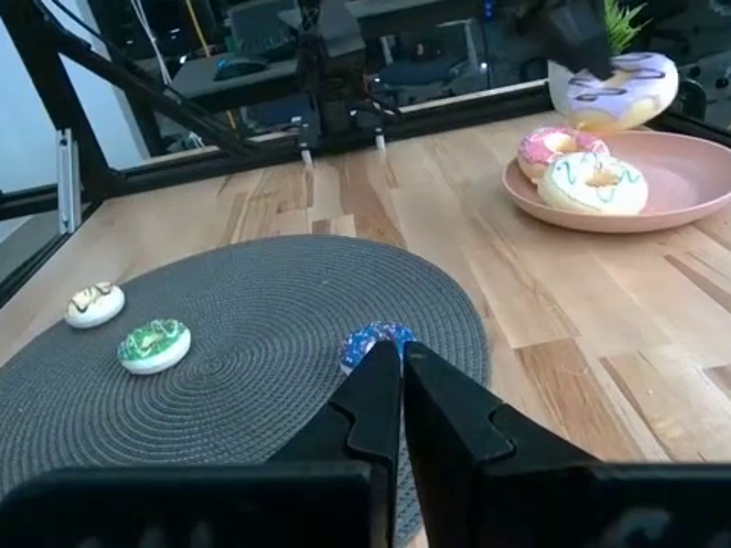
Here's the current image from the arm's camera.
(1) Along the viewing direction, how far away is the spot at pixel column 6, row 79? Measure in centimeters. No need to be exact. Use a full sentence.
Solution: The spot at pixel column 6, row 79 appears at a camera distance of 260 cm.
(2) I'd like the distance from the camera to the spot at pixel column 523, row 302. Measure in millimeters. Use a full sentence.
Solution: The spot at pixel column 523, row 302 appears at a camera distance of 352 mm.
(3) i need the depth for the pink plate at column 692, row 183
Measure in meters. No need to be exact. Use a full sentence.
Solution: The pink plate at column 692, row 183 lies at roughly 0.44 m from the camera.
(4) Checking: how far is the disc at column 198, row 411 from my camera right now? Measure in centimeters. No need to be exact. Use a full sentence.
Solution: Measured from the camera, the disc at column 198, row 411 is 31 cm away.
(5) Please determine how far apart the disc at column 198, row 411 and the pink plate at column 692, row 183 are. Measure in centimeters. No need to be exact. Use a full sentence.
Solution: The straight-line distance between the disc at column 198, row 411 and the pink plate at column 692, row 183 is 45 cm.
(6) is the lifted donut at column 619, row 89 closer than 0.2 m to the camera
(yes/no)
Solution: no
